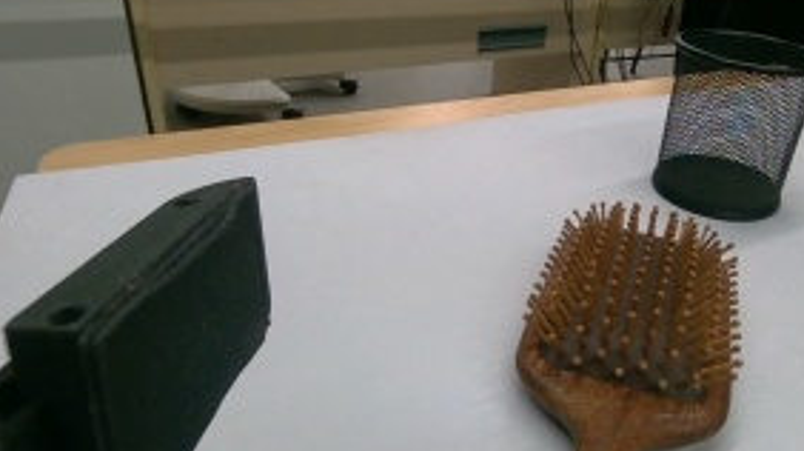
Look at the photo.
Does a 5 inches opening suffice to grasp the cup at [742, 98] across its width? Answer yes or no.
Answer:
Yes
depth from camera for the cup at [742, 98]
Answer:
About 13.7 inches
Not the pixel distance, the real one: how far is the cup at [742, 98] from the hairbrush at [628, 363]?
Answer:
About 7.3 inches
